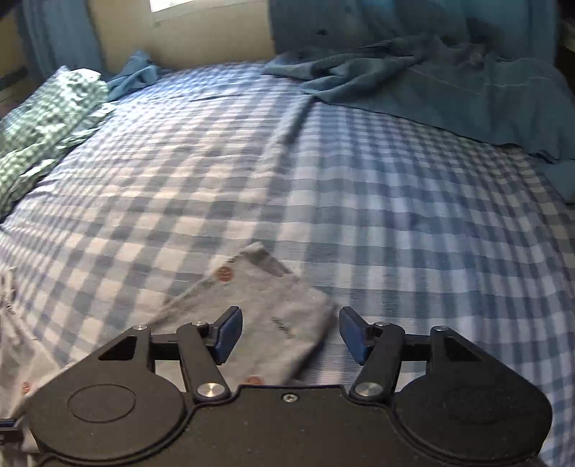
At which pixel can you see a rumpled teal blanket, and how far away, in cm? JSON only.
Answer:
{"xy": [449, 79], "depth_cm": 48.6}

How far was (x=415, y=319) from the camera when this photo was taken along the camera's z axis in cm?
21.3

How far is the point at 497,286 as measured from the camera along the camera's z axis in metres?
0.23

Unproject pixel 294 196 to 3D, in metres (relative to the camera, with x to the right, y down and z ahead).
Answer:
(0.004, -0.061, 0.314)

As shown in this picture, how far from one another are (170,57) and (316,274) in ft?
3.39

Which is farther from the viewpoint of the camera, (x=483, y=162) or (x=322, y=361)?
(x=483, y=162)

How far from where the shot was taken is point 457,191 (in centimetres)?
31.4

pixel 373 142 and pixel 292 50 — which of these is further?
pixel 292 50

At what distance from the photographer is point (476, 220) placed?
0.28m

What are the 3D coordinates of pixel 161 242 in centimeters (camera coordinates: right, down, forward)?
(-14.7, -0.6, 28.1)

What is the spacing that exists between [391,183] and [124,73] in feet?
3.33

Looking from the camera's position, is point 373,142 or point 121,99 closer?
point 373,142

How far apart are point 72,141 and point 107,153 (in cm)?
20.4

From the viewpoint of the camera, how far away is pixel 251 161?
14.36 inches

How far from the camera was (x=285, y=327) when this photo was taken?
8.59 inches

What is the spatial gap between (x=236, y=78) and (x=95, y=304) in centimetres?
67.4

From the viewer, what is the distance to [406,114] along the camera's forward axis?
0.45m

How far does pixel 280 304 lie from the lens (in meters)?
0.23
